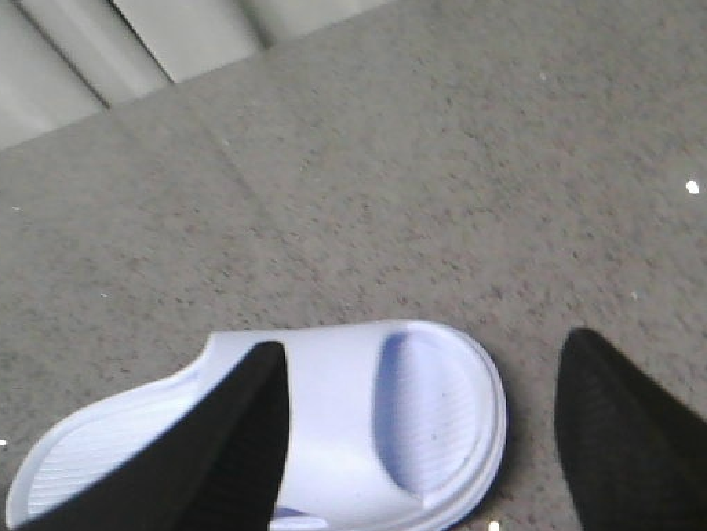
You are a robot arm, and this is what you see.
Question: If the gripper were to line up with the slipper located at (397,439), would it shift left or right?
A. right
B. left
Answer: B

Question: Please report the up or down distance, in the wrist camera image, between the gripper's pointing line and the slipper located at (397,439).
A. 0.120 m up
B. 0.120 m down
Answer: B

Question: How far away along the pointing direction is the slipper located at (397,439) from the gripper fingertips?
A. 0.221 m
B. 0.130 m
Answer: B

